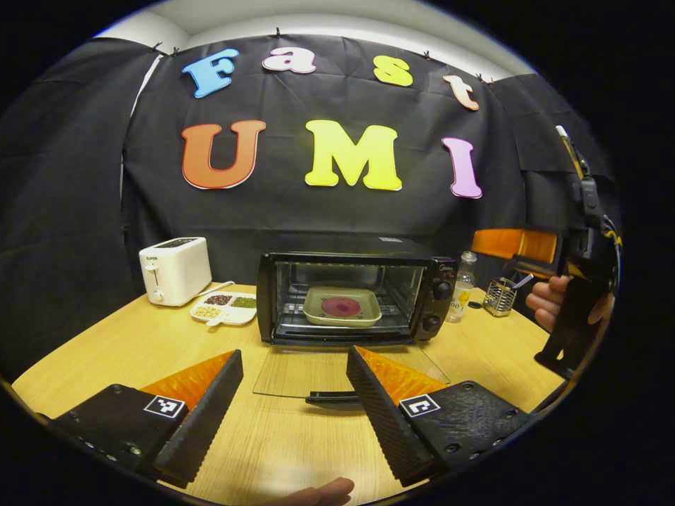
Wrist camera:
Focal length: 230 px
* **depth of pixel x=127, y=261:** 560 millimeters
* **pixel x=264, y=225 distance from viewpoint:** 695 millimeters
* **pixel x=126, y=289 ↔ pixel x=264, y=225 distance:** 617 millimeters
